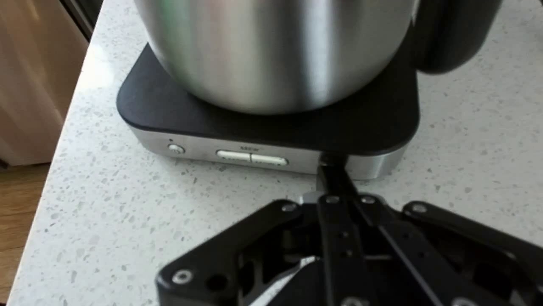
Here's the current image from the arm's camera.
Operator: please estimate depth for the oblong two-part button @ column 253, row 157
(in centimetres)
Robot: I'd estimate 16.8 cm.
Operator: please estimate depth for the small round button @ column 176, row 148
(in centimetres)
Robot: I'd estimate 17.7 cm.
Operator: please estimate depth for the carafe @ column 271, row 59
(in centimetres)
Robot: I'd estimate 13.2 cm.
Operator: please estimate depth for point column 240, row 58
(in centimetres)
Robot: I'd estimate 13.3 cm.
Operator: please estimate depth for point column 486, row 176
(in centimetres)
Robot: I'd estimate 18.4 cm.
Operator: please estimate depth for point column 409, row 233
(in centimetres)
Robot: I'd estimate 9.9 cm.
